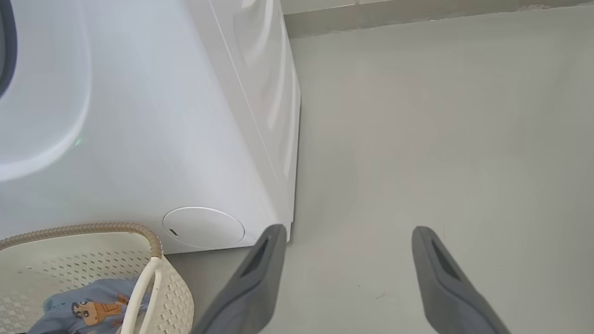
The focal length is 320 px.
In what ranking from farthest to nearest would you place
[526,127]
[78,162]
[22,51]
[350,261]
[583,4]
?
[583,4] > [526,127] > [350,261] > [78,162] > [22,51]

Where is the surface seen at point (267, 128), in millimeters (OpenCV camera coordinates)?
(-35, -48, 406)

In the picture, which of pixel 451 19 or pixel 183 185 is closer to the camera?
pixel 183 185

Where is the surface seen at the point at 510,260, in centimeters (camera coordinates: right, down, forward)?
(28.4, 12.5, 39.0)

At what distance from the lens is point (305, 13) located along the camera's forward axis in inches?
37.11

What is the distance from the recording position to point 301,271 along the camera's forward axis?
1.483 feet

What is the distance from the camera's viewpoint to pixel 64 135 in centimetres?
35.6

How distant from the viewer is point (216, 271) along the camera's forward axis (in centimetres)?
47.2

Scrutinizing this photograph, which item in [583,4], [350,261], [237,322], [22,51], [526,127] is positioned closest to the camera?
[237,322]

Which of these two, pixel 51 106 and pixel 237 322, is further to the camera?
pixel 51 106

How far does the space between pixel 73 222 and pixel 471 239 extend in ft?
1.761

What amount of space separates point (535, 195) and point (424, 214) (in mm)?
174

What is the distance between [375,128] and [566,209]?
35.5cm

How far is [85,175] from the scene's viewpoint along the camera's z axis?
37.9 cm

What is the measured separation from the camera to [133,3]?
243mm

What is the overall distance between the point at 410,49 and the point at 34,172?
0.822 m

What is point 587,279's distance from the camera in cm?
34.8

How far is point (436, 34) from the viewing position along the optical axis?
2.889 feet

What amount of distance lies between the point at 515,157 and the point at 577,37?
0.514m

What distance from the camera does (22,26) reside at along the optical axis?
278 mm

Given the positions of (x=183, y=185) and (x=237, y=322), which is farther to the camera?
(x=183, y=185)

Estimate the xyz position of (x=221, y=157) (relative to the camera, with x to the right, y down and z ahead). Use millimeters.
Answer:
(-78, -9, 349)

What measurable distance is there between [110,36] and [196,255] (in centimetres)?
33.7
